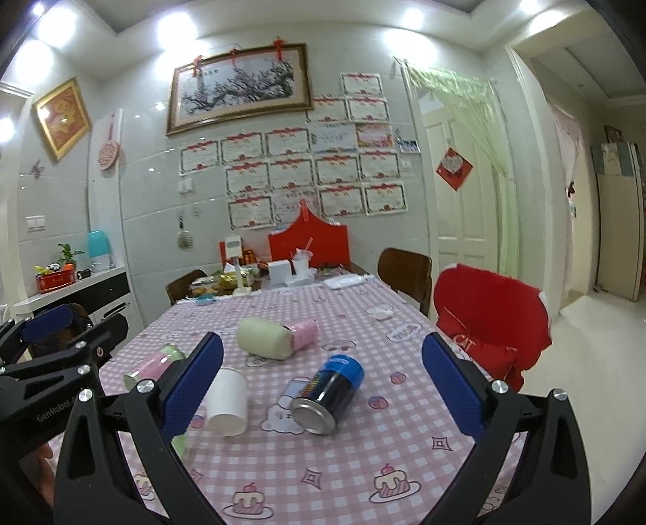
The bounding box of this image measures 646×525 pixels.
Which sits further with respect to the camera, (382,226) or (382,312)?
(382,226)

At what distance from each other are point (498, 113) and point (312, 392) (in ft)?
7.855

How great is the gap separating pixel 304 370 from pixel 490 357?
445mm

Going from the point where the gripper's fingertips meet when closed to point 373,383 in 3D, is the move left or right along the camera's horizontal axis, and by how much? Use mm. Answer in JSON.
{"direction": "right", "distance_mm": 82}

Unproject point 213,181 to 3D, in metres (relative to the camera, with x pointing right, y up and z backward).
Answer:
(-0.652, 0.497, -1.352)

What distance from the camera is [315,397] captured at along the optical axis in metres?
0.263

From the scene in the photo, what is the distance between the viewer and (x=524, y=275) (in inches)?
65.05

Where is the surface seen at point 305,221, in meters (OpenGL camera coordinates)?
(-0.080, 0.213, -1.242)

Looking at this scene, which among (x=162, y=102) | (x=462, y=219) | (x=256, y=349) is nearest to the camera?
(x=256, y=349)

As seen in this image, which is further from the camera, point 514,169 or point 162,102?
point 514,169

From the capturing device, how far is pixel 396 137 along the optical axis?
142.1 centimetres

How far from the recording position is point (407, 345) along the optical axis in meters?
0.460

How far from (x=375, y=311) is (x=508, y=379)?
0.407 metres

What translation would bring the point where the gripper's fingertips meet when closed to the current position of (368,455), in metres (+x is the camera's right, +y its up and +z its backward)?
(0.053, -0.186, -0.096)

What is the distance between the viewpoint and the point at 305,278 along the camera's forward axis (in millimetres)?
1000

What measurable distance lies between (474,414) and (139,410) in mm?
109

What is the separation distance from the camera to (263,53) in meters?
1.204

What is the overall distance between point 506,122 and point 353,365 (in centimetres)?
237.0

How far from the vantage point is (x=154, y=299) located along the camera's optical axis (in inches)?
56.22

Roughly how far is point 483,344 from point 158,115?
2089 millimetres

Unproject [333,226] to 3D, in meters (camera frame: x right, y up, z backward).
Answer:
(0.060, 0.192, -1.268)

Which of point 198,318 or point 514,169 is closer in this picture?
point 198,318

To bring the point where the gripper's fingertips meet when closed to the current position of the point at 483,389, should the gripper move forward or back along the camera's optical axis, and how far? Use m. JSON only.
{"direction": "back", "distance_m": 0.064}

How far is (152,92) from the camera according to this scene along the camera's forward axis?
1162mm

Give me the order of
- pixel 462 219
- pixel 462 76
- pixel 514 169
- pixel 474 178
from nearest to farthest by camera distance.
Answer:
pixel 462 76
pixel 514 169
pixel 474 178
pixel 462 219

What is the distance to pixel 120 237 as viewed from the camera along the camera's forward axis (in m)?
1.303

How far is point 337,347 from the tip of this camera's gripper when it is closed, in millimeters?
390
